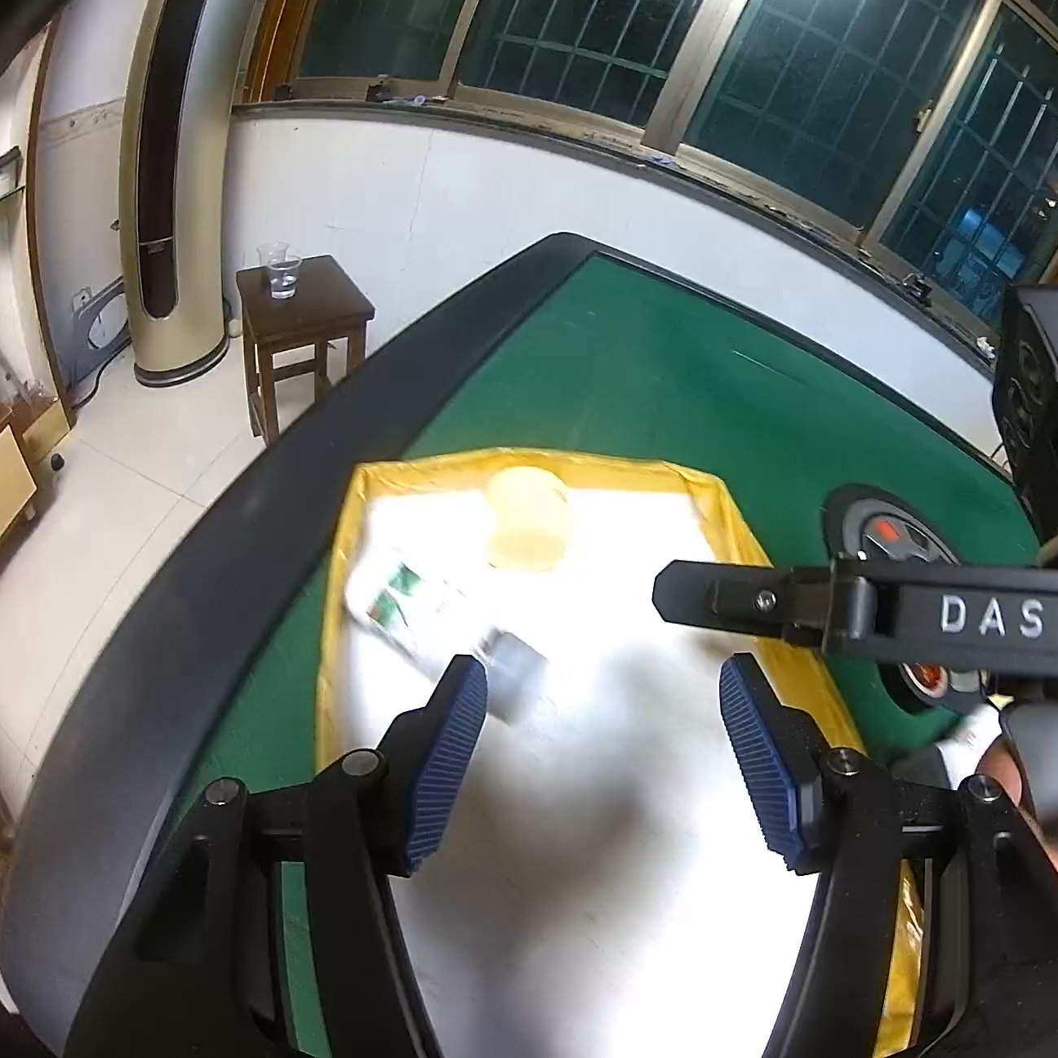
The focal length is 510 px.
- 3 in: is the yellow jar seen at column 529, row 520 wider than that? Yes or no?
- No.
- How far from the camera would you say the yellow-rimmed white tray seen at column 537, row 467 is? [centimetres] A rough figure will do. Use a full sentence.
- The camera sees the yellow-rimmed white tray seen at column 537, row 467 at a depth of 23 cm.
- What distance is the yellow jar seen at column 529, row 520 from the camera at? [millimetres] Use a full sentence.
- In this image, the depth of the yellow jar seen at column 529, row 520 is roughly 213 mm.
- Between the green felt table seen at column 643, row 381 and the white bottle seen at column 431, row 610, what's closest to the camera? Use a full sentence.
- Of the green felt table seen at column 643, row 381 and the white bottle seen at column 431, row 610, the shallower in depth is the white bottle.
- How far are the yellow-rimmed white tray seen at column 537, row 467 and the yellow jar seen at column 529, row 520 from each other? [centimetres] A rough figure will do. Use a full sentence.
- distance from the yellow-rimmed white tray seen at column 537, row 467 to the yellow jar seen at column 529, row 520 is roughly 3 cm
